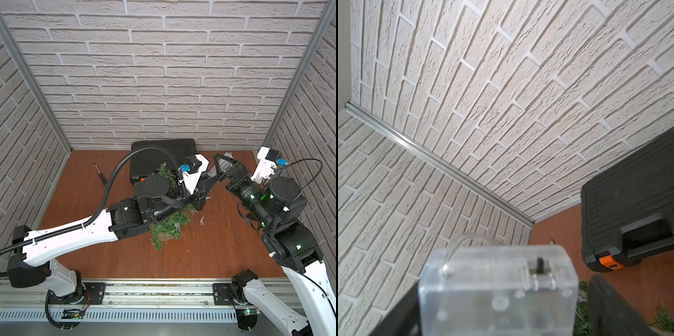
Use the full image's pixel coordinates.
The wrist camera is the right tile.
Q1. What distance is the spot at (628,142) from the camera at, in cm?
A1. 63.2

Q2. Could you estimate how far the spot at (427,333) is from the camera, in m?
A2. 0.071

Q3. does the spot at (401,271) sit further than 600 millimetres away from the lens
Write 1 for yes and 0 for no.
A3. 1

